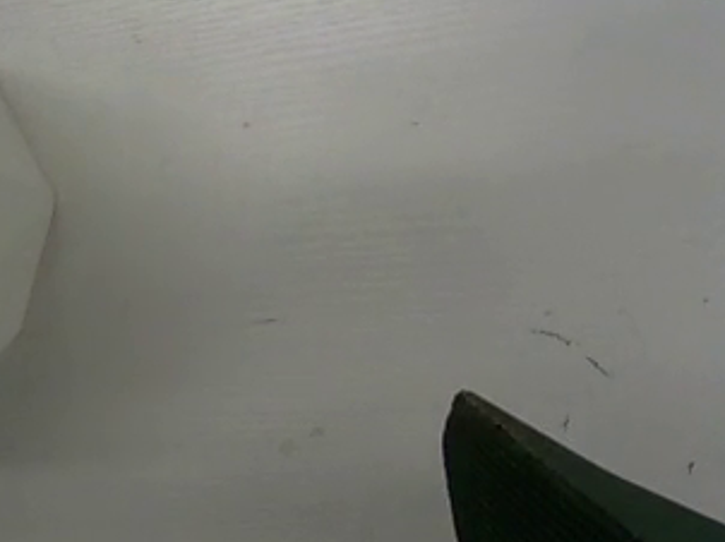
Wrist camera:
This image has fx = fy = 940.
Looking at this photo, what's the depth of the spot at pixel (73, 425)? (Unit: cm)
39.8 centimetres
Let me know the depth of the spot at pixel (32, 322). (Unit: cm)
39.0 centimetres
Is it the case that the spot at pixel (339, 197) is closer to the camera than the spot at pixel (582, 516)? Yes or no?
No
How far off is the spot at pixel (34, 70) from whoever took this picture? (Unit: cm)
37.4 centimetres
